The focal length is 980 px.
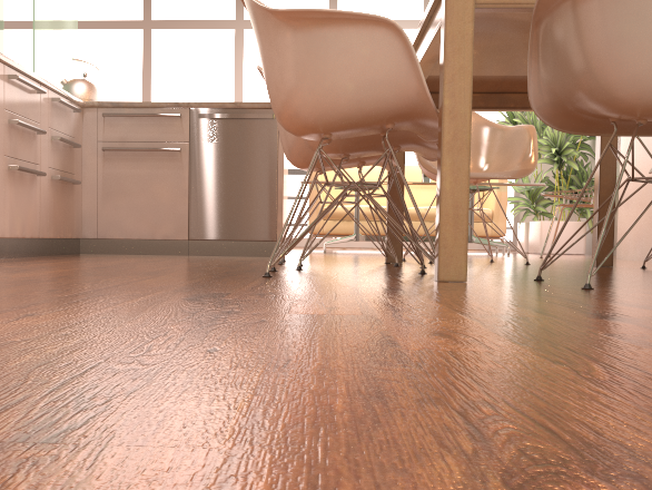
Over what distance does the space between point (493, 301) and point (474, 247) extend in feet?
30.2

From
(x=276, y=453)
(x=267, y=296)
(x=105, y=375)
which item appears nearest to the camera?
(x=276, y=453)

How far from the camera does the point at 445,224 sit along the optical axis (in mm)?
2602

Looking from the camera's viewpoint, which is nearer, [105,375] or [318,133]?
[105,375]

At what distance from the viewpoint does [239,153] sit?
18.9 feet

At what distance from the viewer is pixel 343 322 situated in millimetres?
1263

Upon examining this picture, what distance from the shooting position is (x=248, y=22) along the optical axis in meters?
10.9

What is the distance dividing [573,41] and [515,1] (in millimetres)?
214

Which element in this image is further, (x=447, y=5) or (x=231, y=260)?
(x=231, y=260)

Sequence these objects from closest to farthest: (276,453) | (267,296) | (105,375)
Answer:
(276,453), (105,375), (267,296)

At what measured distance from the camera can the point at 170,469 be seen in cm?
44

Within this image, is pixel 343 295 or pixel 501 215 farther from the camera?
pixel 501 215

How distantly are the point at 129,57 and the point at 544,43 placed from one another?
8764 millimetres

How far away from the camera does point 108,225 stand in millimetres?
5751

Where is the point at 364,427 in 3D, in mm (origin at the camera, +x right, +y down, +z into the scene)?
(22, 103, 554)

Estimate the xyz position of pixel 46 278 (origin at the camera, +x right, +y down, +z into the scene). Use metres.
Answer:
(-0.68, 0.08, 2.34)

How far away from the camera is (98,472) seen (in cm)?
43

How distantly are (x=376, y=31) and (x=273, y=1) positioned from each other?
27.8 ft

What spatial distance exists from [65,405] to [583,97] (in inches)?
85.3

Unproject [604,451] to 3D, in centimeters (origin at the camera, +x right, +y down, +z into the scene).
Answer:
(14, 11, 51)

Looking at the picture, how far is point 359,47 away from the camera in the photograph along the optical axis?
2691mm

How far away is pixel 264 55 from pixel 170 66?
827 centimetres

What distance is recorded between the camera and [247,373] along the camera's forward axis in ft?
2.50
